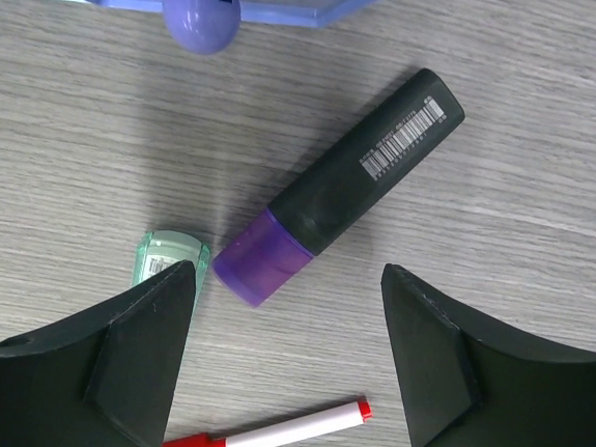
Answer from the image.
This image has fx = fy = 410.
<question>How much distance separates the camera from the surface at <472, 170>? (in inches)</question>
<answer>~6.2 in</answer>
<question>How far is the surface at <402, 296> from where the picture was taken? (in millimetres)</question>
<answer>~122 mm</answer>
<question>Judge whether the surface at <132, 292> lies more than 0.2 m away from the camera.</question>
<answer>no</answer>
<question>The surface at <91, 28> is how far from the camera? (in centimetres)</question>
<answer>~13.4 cm</answer>
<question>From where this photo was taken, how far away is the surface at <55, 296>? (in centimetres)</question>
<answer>~16.8 cm</answer>
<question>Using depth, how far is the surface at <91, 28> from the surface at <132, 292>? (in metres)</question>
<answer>~0.091 m</answer>
